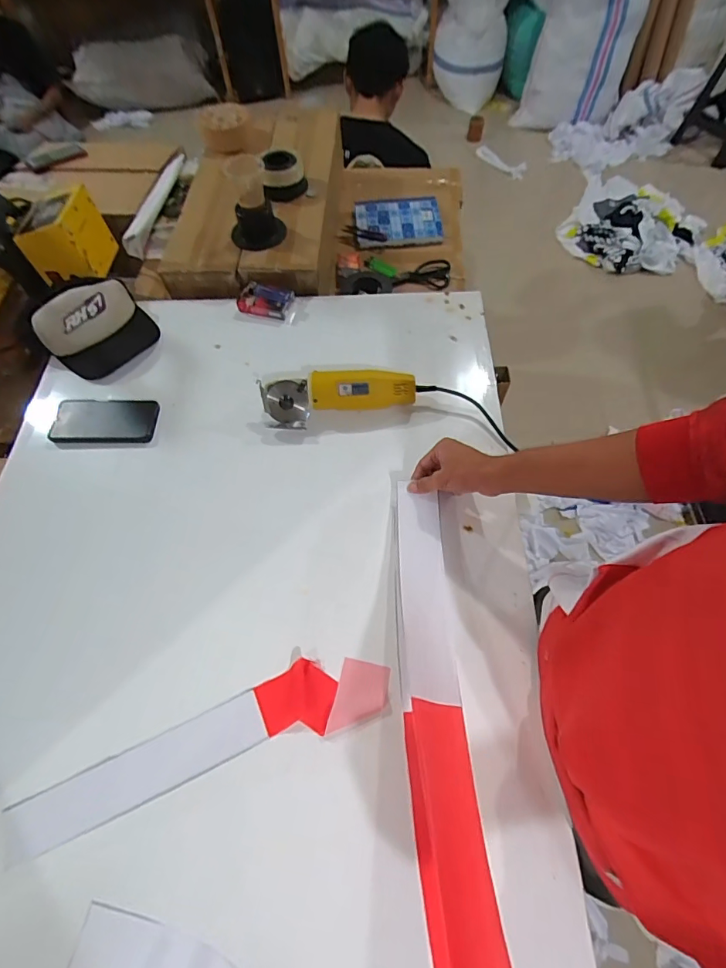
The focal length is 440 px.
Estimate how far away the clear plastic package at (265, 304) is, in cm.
84.5
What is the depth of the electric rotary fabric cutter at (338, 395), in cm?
72.8
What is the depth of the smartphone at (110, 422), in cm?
75.0
